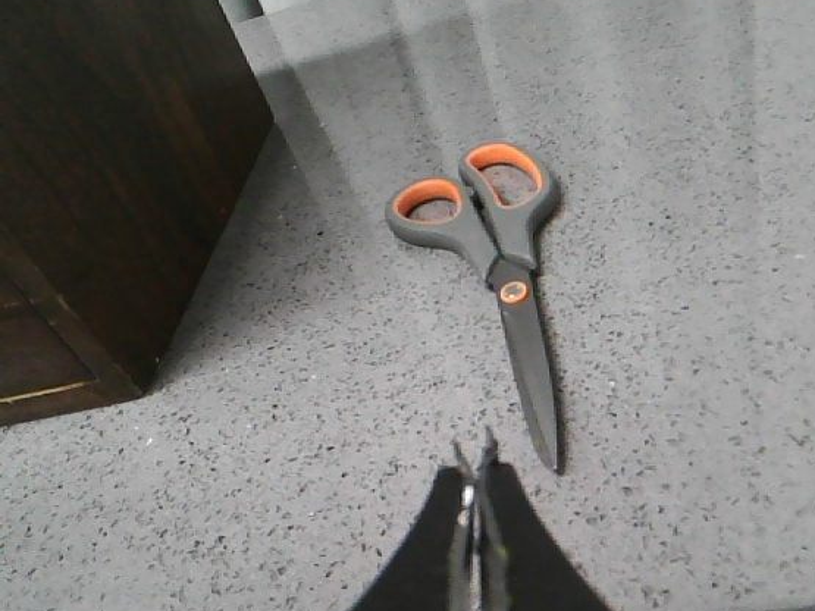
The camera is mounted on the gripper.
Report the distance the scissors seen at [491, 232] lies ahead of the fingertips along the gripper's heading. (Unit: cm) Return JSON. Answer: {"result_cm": 21}
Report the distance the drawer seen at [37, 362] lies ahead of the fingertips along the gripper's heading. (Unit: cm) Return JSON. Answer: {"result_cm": 16}
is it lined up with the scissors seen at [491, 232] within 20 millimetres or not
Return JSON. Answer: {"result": true}
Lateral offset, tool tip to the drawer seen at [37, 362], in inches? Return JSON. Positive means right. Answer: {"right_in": -7}
